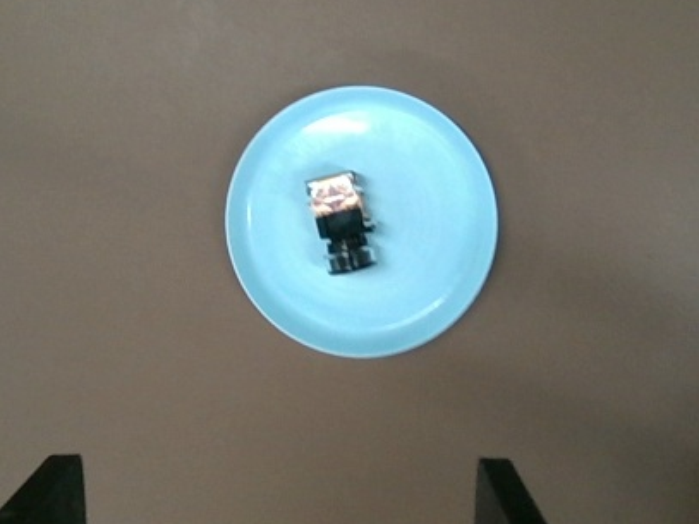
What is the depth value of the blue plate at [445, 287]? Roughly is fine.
465 mm
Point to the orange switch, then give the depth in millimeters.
[342, 222], 449 mm
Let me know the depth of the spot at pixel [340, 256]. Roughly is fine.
453 mm
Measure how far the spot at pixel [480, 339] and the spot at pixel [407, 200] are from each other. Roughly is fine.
112 mm
